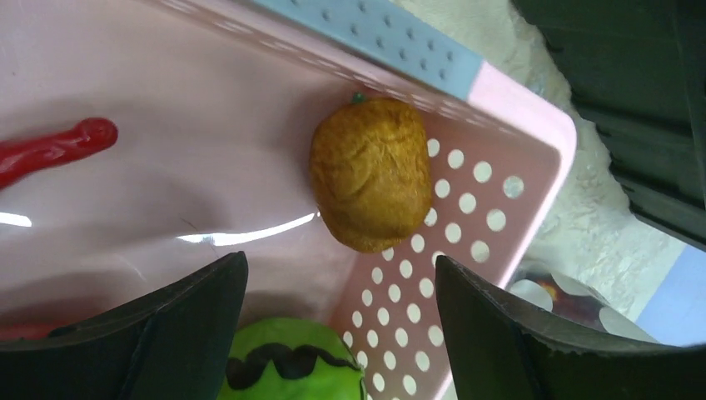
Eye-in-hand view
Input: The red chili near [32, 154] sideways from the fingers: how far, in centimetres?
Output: left 8.8
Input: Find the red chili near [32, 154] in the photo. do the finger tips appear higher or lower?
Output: lower
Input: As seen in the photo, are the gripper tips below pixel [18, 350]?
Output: no
